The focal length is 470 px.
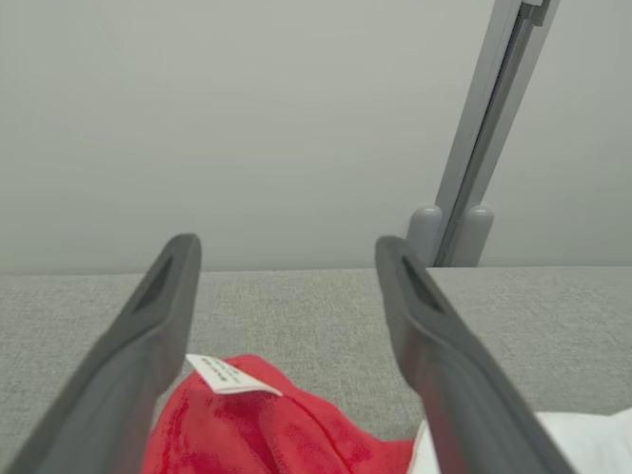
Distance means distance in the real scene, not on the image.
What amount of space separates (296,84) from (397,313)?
454 millimetres

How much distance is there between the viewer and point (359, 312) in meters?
0.297

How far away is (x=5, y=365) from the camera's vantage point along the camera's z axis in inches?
9.54

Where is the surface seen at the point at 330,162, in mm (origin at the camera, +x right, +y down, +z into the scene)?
(17, -90, 565)

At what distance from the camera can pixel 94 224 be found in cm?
58.9

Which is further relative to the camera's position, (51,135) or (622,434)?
(51,135)

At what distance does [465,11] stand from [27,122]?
1.588 ft

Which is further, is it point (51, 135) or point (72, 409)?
point (51, 135)

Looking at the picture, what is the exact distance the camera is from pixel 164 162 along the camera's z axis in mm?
546

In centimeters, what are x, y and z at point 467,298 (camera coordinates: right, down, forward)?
(9.9, 4.0, 31.4)

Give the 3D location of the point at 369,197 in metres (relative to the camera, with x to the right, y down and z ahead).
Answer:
(0.067, -0.050, 0.600)

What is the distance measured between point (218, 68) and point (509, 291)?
0.356 metres

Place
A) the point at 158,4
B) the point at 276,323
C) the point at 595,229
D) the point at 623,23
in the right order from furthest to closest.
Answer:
the point at 595,229 > the point at 623,23 > the point at 158,4 > the point at 276,323

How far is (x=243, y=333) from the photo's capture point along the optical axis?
0.275 metres

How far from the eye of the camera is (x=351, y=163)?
0.568 m

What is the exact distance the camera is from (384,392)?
0.801 feet

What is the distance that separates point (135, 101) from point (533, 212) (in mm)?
520

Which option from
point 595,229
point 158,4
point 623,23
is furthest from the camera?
point 595,229

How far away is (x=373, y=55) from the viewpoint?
493mm

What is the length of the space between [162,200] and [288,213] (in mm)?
159

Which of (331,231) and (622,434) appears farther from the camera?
(331,231)

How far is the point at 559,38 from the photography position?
1.634 ft
